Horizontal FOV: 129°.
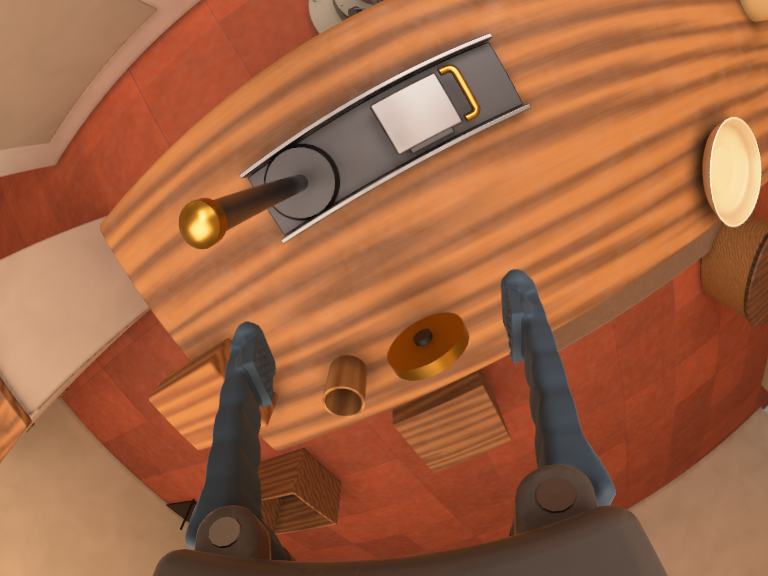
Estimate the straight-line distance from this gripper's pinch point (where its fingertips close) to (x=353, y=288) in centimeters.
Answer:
37.9

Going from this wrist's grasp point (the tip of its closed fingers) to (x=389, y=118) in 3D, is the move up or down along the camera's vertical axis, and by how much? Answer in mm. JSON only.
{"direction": "up", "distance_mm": 238}

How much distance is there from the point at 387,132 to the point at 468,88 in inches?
4.89

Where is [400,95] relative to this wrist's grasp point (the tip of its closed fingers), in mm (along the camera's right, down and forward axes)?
(22, -267, 217)

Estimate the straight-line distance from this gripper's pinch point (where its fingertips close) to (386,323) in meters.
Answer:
0.402

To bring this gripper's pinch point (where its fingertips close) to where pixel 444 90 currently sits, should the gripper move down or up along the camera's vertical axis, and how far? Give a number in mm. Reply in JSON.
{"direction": "up", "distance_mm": 276}

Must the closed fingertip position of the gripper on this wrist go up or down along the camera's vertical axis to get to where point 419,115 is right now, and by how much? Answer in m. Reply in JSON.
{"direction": "up", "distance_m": 0.243}

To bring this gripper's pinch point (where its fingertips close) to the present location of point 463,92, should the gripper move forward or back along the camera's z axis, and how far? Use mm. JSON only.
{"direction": "forward", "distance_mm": 214}

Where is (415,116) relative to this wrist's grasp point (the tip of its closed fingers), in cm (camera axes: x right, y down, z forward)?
(4.2, -24.1, 22.8)

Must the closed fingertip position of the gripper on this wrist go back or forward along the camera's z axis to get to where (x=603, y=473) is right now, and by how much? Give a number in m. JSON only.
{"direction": "back", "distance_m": 0.117}

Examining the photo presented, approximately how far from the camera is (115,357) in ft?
5.641

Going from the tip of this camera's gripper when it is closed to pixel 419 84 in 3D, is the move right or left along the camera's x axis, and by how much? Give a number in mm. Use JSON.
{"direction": "right", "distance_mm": 47}

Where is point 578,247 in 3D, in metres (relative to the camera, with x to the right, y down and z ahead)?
(0.336, -0.070, 0.520)

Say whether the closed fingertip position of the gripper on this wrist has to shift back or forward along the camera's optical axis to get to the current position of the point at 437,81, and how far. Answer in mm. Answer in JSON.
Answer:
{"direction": "forward", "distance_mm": 209}

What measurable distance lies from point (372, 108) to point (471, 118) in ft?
0.428

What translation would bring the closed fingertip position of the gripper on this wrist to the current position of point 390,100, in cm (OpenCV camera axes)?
(0.9, -26.1, 22.0)

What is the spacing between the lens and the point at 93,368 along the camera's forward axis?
1.771 meters

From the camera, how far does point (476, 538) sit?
97.63 inches

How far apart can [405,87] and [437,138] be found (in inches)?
3.17

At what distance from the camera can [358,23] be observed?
391 millimetres
